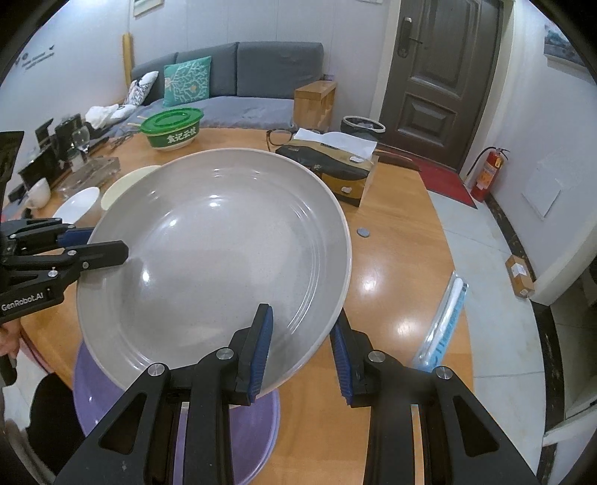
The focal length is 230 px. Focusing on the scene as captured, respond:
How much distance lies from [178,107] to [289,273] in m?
1.793

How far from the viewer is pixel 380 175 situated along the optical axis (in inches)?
17.98

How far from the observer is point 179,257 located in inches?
6.23

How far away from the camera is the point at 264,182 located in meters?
0.186

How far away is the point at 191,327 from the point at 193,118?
1.866 feet

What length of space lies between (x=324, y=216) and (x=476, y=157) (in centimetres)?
209.7

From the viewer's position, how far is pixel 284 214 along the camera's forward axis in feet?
0.564

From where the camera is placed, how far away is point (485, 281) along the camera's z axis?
2.988ft

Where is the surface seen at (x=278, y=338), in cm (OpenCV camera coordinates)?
(-1.1, 4.7, 12.2)

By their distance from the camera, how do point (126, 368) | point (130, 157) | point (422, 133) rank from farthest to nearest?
point (422, 133)
point (130, 157)
point (126, 368)

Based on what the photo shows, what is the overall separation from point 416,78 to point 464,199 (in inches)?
41.34

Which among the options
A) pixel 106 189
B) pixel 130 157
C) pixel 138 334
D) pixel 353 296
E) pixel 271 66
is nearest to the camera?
pixel 138 334

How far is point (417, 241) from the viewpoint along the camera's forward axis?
0.328 metres

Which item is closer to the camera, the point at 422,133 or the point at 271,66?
the point at 271,66

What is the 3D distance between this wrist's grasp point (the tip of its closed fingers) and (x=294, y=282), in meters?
0.024

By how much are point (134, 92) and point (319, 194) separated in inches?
87.80

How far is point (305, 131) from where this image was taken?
1.280 ft

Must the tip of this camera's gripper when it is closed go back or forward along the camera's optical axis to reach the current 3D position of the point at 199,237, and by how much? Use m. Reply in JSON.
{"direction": "forward", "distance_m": 0.038}

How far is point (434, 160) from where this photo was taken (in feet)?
5.674

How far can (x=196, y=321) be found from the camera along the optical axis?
13.1cm

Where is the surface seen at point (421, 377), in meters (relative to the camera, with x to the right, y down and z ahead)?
(0.044, 0.044, 0.065)

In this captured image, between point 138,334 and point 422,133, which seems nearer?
point 138,334

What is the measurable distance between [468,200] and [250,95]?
184.9 cm

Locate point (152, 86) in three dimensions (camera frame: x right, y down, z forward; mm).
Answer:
(-1285, -1483, 1307)

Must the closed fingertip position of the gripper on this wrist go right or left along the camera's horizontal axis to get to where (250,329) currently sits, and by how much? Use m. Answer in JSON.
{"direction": "left", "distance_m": 0.022}

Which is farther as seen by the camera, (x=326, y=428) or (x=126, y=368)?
(x=326, y=428)

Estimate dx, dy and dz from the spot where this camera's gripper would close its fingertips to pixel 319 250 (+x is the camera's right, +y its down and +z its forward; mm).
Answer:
(13, -38, 16)
